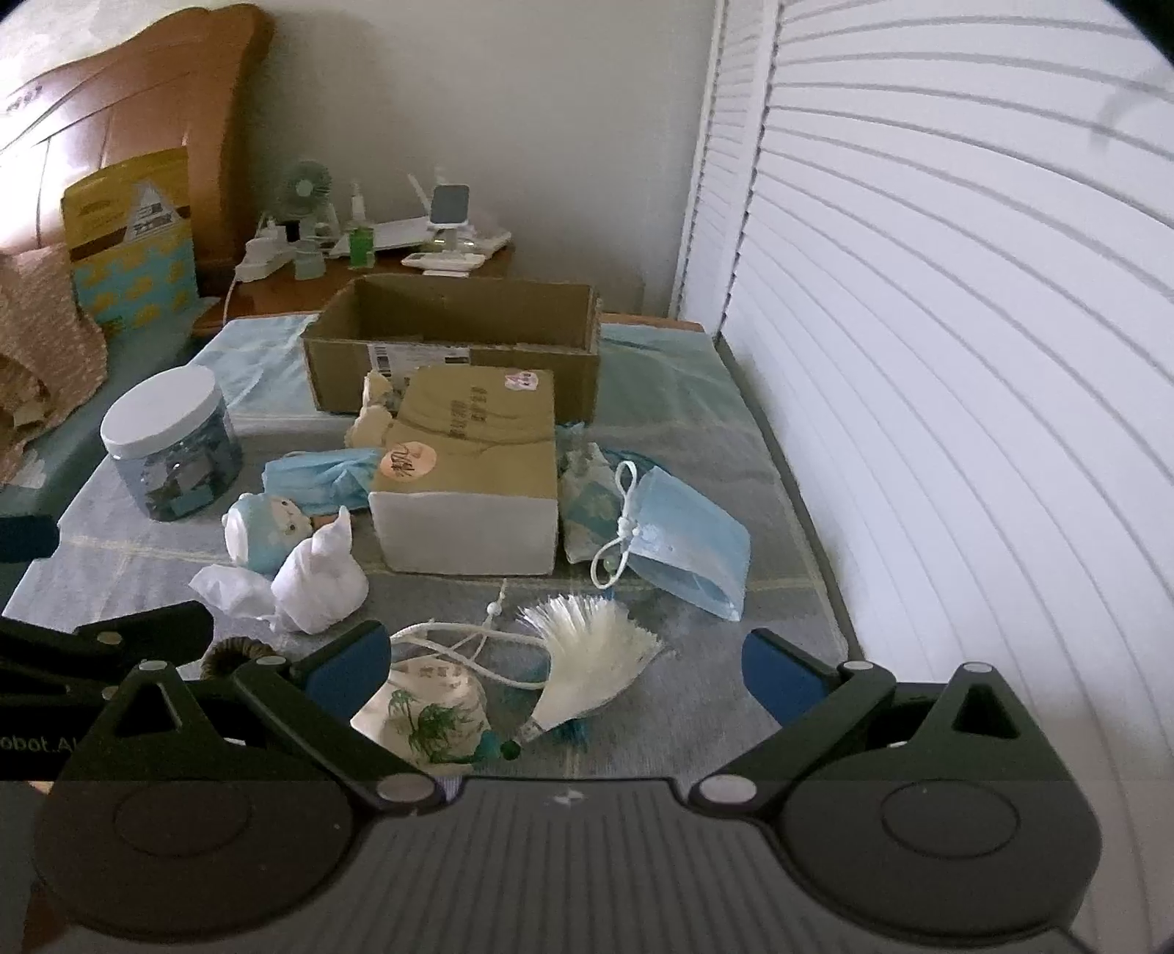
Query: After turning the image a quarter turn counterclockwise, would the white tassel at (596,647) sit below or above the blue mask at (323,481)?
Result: above
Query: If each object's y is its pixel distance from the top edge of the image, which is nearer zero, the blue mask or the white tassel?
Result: the blue mask
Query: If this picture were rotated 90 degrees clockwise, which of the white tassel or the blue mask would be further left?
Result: the white tassel
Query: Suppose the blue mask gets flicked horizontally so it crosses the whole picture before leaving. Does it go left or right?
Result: right
